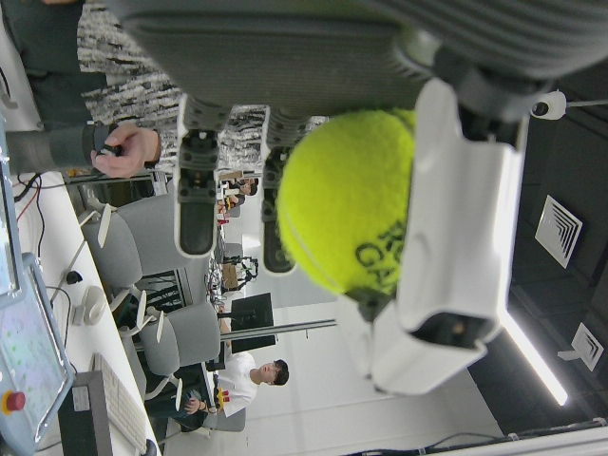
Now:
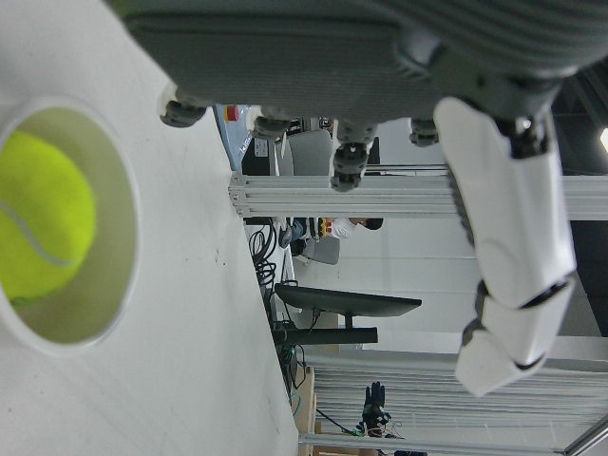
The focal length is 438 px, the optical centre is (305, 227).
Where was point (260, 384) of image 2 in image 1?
out of view
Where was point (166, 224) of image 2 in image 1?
out of view
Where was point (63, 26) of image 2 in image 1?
out of view
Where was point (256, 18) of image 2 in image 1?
on the gripper
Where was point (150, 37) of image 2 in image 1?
on the gripper
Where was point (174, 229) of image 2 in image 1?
out of view
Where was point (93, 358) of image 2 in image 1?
out of view
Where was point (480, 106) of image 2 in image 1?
on the gripper
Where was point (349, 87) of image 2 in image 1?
on the gripper
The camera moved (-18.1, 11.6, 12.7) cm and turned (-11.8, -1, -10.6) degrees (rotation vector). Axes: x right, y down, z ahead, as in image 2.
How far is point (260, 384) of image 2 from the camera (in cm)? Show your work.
In image 1: out of view, so can't triangulate
Depth ≈ 84.4 cm
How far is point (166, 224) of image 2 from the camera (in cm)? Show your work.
In image 1: out of view, so can't triangulate
Depth ≈ 42.8 cm
